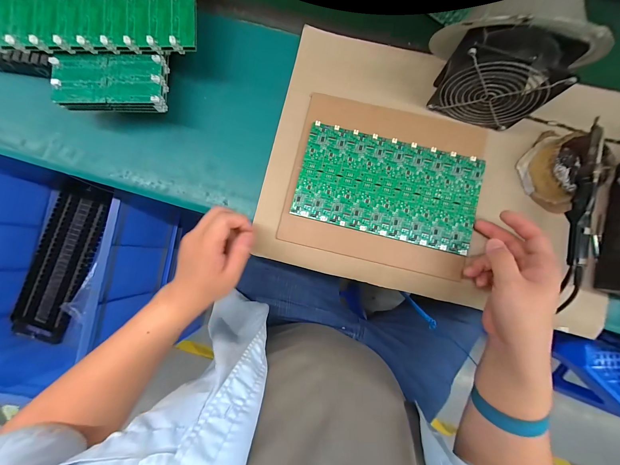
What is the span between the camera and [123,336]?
32.6cm

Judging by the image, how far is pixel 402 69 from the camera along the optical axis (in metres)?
0.401

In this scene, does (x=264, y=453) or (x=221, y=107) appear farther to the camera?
(x=221, y=107)

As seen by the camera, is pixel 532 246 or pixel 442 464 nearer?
pixel 442 464

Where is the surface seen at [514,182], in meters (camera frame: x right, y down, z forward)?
(0.295, -0.073, 0.390)

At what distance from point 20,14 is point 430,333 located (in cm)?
81.2

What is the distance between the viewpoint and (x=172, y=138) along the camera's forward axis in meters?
0.404

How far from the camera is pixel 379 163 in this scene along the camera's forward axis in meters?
0.382

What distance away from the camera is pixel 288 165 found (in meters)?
0.393

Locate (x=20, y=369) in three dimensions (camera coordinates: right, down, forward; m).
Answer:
(-0.671, 0.317, 0.625)

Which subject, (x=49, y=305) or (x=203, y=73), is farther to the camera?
(x=49, y=305)

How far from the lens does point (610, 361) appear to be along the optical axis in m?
0.650

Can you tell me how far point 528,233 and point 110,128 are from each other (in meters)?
0.583

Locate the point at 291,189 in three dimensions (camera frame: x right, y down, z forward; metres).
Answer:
(-0.027, -0.063, 0.391)

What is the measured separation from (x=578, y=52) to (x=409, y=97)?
180 millimetres

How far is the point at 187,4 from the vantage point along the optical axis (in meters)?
0.344

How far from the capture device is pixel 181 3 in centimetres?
34.3

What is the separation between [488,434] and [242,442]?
0.947 ft

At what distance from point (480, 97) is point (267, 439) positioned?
43.8 centimetres

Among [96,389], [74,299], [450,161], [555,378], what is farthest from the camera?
[555,378]

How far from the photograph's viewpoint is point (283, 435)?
227mm

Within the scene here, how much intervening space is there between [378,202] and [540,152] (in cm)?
23.0

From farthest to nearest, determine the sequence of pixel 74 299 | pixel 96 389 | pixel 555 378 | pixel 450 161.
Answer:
pixel 555 378 → pixel 74 299 → pixel 450 161 → pixel 96 389
